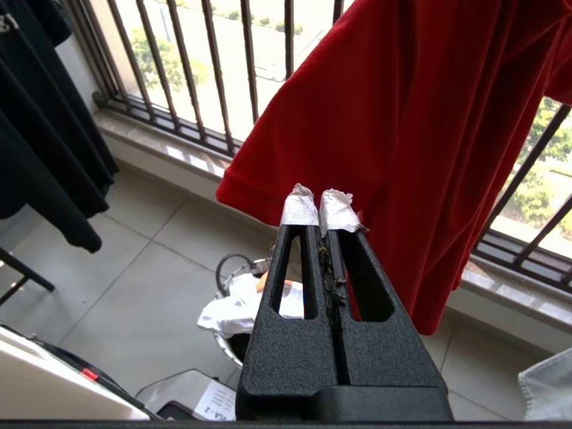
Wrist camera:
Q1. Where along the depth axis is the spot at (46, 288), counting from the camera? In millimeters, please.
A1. 1416 mm

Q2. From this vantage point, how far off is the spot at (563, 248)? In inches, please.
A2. 40 in

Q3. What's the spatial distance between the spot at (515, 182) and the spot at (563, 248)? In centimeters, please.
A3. 27 cm

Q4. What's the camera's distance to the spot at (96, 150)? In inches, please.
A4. 42 in

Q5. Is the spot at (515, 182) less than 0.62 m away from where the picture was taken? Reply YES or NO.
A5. NO

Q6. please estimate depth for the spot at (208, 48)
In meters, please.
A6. 1.20 m

